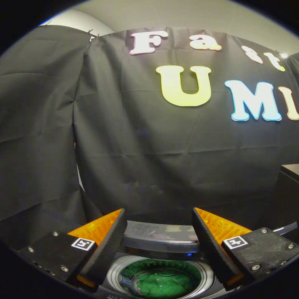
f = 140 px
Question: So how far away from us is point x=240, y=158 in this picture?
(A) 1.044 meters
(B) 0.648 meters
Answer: B

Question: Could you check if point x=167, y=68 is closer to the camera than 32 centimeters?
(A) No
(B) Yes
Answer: A

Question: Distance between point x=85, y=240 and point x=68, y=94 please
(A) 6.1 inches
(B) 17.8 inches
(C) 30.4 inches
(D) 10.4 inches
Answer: C

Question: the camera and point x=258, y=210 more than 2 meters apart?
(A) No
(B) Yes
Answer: A

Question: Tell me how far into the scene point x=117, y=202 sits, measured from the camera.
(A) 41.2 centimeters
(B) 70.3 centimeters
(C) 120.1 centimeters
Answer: B

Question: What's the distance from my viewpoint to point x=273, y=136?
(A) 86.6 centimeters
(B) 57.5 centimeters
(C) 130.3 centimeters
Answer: B

